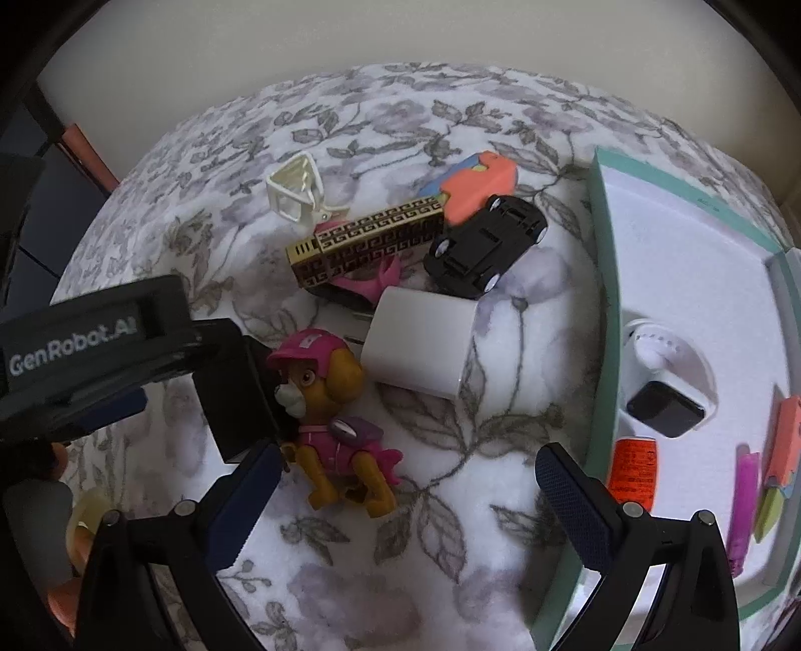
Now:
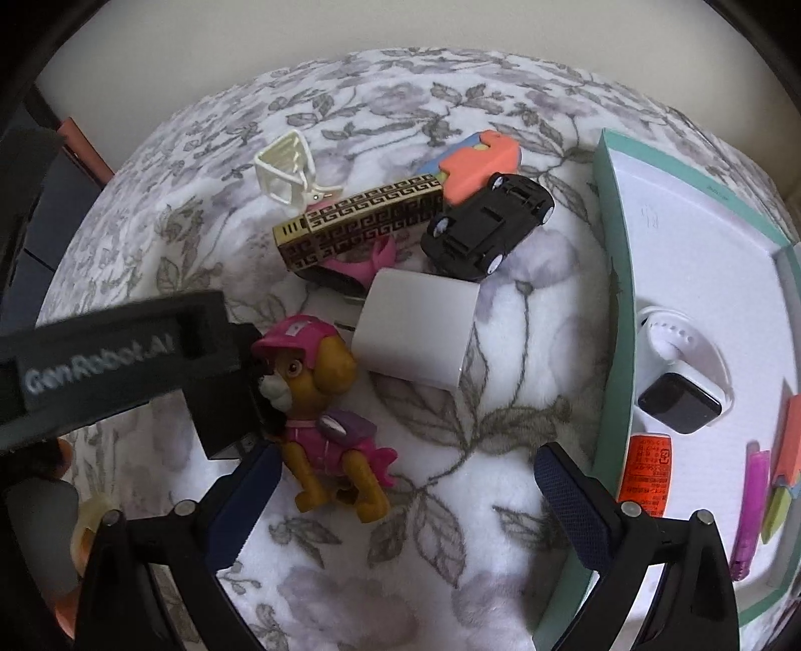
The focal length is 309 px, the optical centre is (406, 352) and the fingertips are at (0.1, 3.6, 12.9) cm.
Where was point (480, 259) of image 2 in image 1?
[478, 278]
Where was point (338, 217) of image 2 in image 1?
[347, 239]
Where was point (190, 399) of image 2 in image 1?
[205, 407]
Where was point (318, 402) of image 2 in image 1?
[329, 408]
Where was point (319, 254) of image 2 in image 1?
[329, 272]
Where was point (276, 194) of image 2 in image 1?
[285, 212]
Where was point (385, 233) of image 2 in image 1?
[390, 253]
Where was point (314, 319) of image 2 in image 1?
[325, 333]
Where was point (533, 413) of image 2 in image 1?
[527, 420]
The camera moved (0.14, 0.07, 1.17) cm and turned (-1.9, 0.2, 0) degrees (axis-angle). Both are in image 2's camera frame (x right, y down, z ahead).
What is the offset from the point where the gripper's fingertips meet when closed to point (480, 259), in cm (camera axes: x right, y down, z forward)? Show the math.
In image 1: (478, 278)
Lens distortion: small
Corrected for the turn = (478, 278) rotated by (1.9, -0.2, 0) degrees = (477, 267)
Parallax in y = 267 − 259 = 8 px, too small to triangulate
Depth by eye ≈ 11.9 cm
Right of the camera ≈ 3.0 cm
Down from the camera ≈ -3.8 cm
From the fingertips = (right, down, depth) − fingertips = (3.0, -3.8, 11.9) − (0.1, 3.6, 12.9) = (2.9, -7.4, -1.0) cm
Between the fingers? no
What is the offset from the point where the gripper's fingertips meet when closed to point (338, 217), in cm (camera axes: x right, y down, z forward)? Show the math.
In image 1: (347, 239)
Lens distortion: too large to triangulate
Depth by eye ≈ 12.1 cm
Right of the camera ≈ -2.9 cm
Down from the camera ≈ -5.8 cm
From the fingertips = (right, down, depth) − fingertips = (-2.9, -5.8, 12.1) − (0.1, 3.6, 12.9) = (-3.0, -9.4, -0.8) cm
Between the fingers? no
